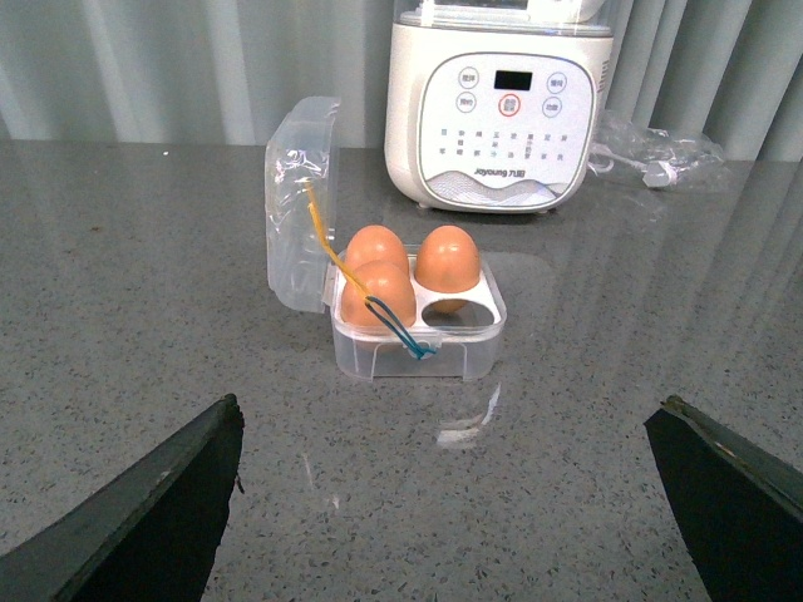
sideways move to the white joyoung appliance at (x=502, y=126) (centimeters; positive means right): 8.0
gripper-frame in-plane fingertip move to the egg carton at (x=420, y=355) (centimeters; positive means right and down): 0.2, 8.7
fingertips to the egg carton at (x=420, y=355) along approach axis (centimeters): 14.4
